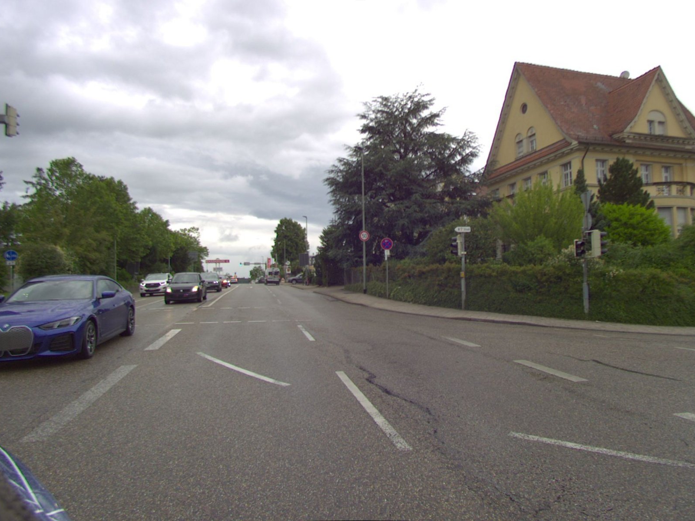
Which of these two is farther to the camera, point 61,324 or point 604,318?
point 604,318

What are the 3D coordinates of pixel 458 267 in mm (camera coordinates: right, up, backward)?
(4472, -275, -17279)

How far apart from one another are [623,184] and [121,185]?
155ft

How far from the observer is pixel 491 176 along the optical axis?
104ft

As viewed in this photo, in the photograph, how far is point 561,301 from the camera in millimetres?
14858

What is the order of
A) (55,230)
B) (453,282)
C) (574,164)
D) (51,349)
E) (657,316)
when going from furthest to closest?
1. (55,230)
2. (574,164)
3. (453,282)
4. (657,316)
5. (51,349)

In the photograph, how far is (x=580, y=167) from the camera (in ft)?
75.0

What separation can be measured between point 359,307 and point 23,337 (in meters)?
12.9

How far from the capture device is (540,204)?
19.3 metres

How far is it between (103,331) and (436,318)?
9718 millimetres

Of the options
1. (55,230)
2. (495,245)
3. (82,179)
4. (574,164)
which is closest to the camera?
(495,245)

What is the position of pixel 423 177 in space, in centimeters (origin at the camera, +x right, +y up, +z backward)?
(535, 566, -3015)

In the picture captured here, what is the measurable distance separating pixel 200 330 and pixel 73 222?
30.6m

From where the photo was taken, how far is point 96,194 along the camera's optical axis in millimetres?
37420

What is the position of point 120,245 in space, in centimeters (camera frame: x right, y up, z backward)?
(-2385, 153, -4666)

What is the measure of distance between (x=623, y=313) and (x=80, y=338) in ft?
49.9

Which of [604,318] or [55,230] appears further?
[55,230]

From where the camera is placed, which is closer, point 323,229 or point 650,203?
point 650,203

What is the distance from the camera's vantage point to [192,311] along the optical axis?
52.8 feet

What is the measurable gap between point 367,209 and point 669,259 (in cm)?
1674

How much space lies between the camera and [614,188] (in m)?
24.7

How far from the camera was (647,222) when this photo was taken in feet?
68.8

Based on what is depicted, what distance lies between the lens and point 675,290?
14.1m
